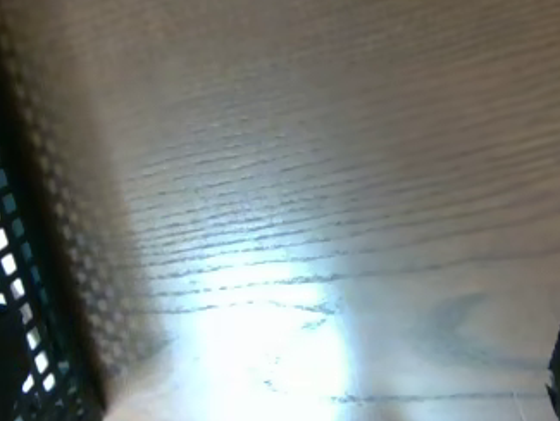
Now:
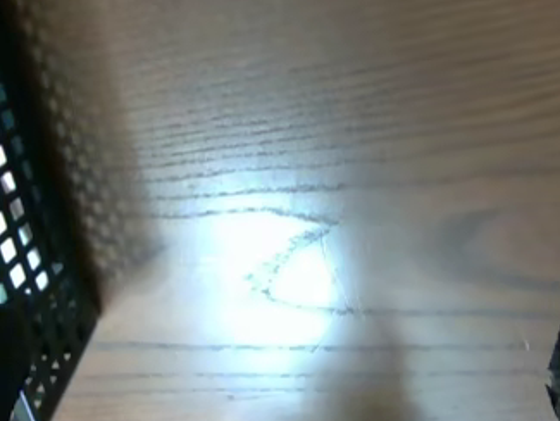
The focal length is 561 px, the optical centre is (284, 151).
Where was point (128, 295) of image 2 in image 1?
[133, 391]
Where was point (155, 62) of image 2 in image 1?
[156, 167]
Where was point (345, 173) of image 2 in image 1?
[338, 264]
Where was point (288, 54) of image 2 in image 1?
[279, 155]
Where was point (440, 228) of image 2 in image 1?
[432, 313]
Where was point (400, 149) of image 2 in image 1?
[389, 239]
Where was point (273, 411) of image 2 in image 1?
out of view
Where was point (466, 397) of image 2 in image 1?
out of view
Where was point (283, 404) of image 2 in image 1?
out of view
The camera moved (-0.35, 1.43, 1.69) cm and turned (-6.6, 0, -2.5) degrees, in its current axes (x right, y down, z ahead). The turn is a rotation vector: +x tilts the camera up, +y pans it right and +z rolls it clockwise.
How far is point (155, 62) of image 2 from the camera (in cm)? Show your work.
Same point in image 1: (156, 167)
Lens distortion: small
Without the rotation = (156, 167) rotated by (6.6, 0, 2.5) degrees = (156, 97)
Parallax in y = 97 - 62 = 35 px
Pixels from centre = 97 - 151 = -54 px
Depth = (focal length × move down - pixels from centre × move ahead) / parallax = (561 × 1.43 - (-54) × 1.69) / 35 = (802.23 - (-91.26)) / 35 = 893.49 / 35 = 25.5 cm
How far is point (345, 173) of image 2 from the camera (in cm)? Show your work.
Same point in image 1: (338, 264)
Lens distortion: small
Without the rotation = (338, 264) rotated by (6.6, 0, 2.5) degrees = (334, 200)
Parallax in y = 200 - 173 = 27 px
Pixels from centre = 200 - 151 = 49 px
Depth = (focal length × move down - pixels from centre × move ahead) / parallax = (561 × 1.43 - 49 × 1.69) / 27 = (802.23 - 82.81) / 27 = 719.42 / 27 = 26.6 cm
